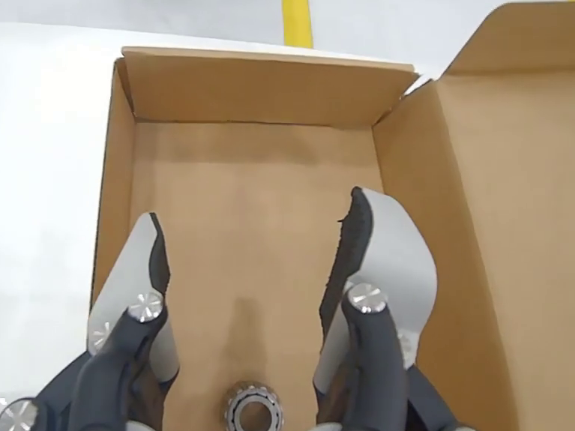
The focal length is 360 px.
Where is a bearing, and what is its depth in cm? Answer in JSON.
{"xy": [253, 415], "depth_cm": 21.2}
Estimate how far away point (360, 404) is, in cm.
6.4
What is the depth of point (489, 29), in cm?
21.7
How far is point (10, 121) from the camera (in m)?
0.277
